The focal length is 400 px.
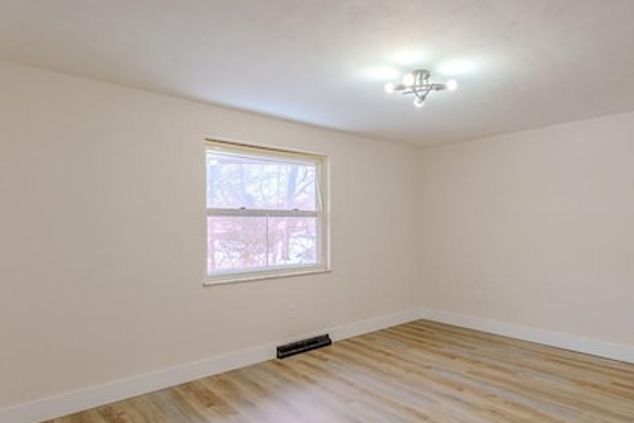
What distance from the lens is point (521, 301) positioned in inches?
154

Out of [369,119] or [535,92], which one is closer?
[535,92]

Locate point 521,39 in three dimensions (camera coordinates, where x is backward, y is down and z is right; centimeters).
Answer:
(-201, -92, 110)

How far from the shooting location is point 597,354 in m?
3.29

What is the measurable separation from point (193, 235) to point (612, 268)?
369cm

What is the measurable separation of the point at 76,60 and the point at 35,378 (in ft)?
6.51

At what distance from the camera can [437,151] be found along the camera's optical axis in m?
4.88

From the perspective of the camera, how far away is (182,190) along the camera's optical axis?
3381 mm

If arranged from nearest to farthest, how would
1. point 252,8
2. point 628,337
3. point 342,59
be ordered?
point 252,8 < point 342,59 < point 628,337

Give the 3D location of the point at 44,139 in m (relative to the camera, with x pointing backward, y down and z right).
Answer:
(-2.86, -0.46, -1.70)

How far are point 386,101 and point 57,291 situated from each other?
2.64 meters

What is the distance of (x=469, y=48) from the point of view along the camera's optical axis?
7.07 feet

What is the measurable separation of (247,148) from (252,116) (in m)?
0.29

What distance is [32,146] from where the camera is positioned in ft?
9.27

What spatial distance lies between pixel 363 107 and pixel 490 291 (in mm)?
2522

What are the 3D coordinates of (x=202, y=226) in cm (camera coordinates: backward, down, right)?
(-347, 13, -91)

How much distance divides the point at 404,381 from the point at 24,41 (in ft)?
10.6

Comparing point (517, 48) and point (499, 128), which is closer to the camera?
point (517, 48)

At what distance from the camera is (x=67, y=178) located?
2.92m

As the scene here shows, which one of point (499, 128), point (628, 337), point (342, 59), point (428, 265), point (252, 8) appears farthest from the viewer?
point (428, 265)

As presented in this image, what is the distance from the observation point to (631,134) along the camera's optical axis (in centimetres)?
313

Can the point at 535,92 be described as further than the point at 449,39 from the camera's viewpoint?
Yes

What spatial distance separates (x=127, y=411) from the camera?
2823mm
